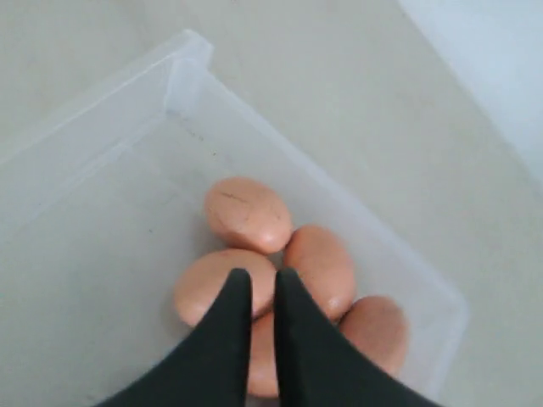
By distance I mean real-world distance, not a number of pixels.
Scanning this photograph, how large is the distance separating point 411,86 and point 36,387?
1.305 feet

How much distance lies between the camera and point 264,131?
0.261 m

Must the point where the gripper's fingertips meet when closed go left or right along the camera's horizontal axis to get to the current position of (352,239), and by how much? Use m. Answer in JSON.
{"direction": "right", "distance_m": 0.054}

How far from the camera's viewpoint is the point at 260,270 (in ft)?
0.760

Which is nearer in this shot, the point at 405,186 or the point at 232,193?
the point at 232,193

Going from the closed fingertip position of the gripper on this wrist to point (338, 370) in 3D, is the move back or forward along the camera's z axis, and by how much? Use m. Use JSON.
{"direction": "back", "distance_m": 0.049}

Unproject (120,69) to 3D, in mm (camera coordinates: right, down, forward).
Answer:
(-114, -89, 320)

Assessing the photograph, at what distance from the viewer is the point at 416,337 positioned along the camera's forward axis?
26.2 centimetres

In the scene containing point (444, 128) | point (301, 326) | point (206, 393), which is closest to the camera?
point (206, 393)

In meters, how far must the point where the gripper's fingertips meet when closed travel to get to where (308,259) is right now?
0.130

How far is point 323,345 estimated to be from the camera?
3.12 inches

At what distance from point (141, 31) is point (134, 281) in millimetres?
212

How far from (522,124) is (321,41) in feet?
0.717

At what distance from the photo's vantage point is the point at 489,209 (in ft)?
1.262

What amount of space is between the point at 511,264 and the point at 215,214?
10.61 inches

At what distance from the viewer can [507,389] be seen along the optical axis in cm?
30.7

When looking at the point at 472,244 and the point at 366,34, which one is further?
the point at 366,34

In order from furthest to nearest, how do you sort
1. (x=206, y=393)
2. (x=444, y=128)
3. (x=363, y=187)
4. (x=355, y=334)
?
(x=444, y=128) → (x=363, y=187) → (x=355, y=334) → (x=206, y=393)

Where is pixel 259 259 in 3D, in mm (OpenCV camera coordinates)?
(-6, 41, 236)

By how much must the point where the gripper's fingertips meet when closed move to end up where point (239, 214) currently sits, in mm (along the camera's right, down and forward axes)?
(-17, -15, 124)

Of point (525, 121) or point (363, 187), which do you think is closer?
point (363, 187)

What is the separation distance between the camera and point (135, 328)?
234 mm

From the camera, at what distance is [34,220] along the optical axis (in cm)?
24.4

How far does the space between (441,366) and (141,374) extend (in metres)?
0.161

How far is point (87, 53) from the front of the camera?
319 mm

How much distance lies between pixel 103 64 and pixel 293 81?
159 mm

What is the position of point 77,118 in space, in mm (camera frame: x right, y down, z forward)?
(-107, -38, 235)
